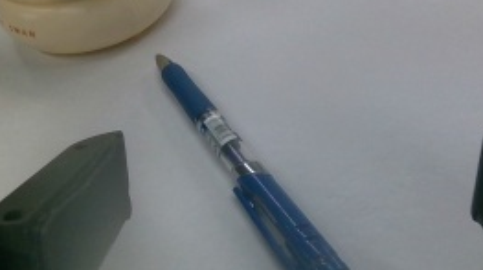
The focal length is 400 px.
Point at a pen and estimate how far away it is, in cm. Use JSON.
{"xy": [305, 256], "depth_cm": 12.4}
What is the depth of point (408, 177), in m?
0.151
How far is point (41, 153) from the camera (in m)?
0.173
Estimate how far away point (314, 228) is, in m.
0.130
